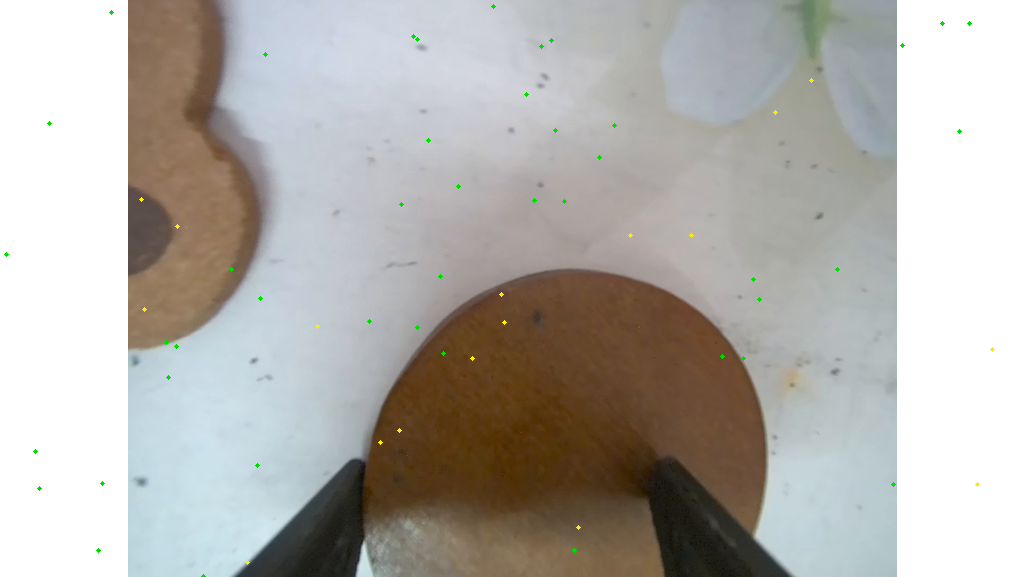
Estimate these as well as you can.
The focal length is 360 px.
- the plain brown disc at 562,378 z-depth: 9 cm.
